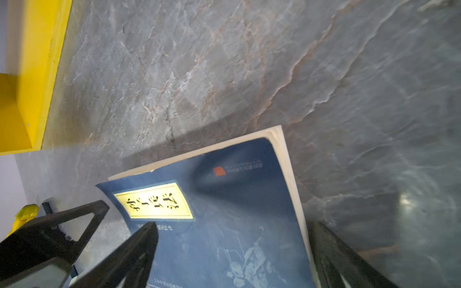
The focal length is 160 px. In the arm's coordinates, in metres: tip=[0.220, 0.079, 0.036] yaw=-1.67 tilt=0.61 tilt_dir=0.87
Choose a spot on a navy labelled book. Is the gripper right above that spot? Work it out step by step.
Navy labelled book: pixel (218, 195)
Where the gripper would land: (238, 221)
Gap right in the image ≈ -0.013 m
Gap up in the image ≈ 0.016 m
Image right, in the arm's axes = (cos(yaw), sin(yaw)) = (cos(-1.67), sin(-1.67)) = (-0.099, -0.995)
Image up, in the arm's axes = (-sin(yaw), cos(yaw)) = (0.995, -0.099)
Move = gap right · image right + gap up · image up = -0.013 · (-0.099, -0.995) + 0.016 · (0.995, -0.099) = (0.017, 0.011) m
New position = tip + move = (0.220, 0.079) + (0.017, 0.011) = (0.237, 0.090) m
Length of the move = √(0.017² + 0.011²) = 0.02025 m
Lined up (within 0.02 m)? 0.02025 ≥ 0.02, so no
